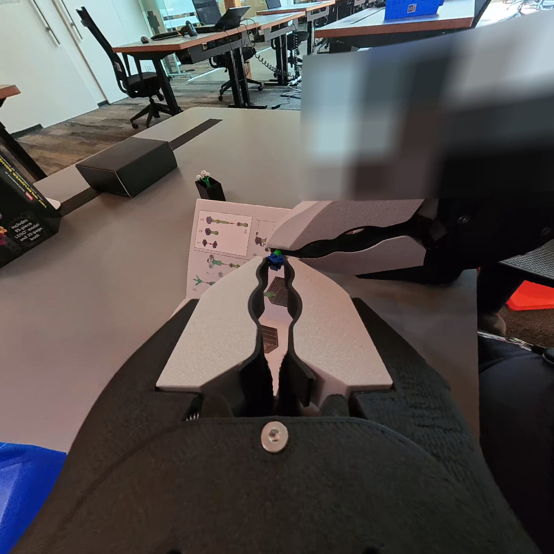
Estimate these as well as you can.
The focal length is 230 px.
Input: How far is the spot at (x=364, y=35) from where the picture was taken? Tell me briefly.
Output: It's 1254 millimetres away.
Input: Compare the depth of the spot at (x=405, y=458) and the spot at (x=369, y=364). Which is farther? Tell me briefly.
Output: The spot at (x=369, y=364) lies farther out.
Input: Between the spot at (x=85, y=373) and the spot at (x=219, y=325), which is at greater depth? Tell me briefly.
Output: The spot at (x=85, y=373), I'd say.
